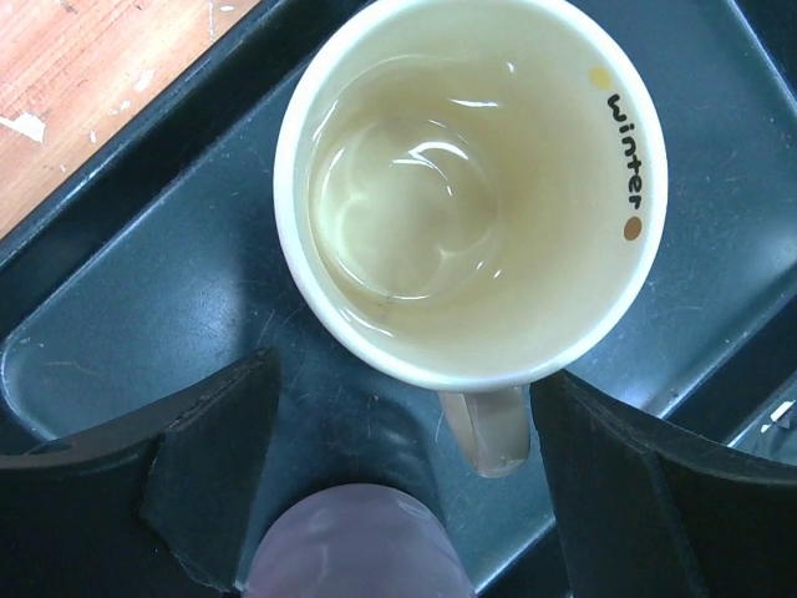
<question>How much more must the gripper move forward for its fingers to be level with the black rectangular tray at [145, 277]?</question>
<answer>3.5 centimeters forward.</answer>
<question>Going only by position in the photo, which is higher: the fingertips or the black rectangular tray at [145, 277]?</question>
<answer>The black rectangular tray at [145, 277] is higher in the photo.</answer>
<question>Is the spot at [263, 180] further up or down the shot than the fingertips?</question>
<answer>In the shot, the spot at [263, 180] appears further up.</answer>
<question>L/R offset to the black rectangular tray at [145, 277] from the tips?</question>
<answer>Roughly 9.4 centimeters left.</answer>
